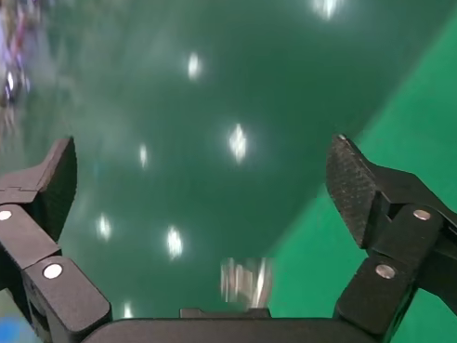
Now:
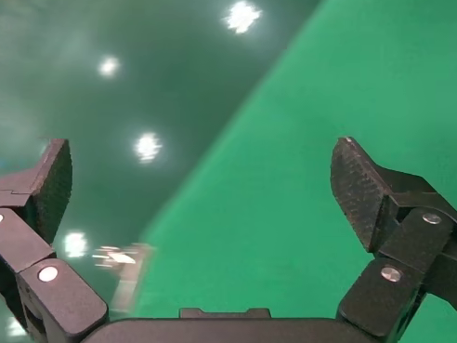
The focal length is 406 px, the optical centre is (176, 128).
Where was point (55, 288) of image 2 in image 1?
on the gripper
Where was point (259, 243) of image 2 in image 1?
hidden
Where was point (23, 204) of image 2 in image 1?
on the gripper
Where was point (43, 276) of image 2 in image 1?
on the gripper
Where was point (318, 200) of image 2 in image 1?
out of view
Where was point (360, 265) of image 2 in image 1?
out of view
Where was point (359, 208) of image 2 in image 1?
on the gripper
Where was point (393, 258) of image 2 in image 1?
on the gripper
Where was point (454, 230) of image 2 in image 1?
on the gripper
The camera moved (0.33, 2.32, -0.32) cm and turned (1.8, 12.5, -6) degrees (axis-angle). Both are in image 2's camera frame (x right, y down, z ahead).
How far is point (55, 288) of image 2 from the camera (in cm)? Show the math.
Same point in image 1: it moves with the camera, so can't triangulate
Estimated depth ≈ 8.2 cm
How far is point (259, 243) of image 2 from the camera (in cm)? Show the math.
Same point in image 1: hidden, so can't triangulate
Estimated depth ≈ 32.9 cm
